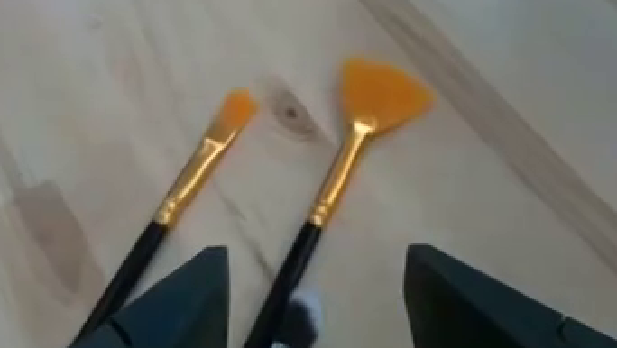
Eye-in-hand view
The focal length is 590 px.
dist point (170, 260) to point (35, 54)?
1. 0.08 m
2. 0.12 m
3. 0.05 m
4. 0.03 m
1.
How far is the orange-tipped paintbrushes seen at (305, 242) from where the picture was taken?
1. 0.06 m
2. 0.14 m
2.
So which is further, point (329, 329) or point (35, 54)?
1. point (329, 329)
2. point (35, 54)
2.
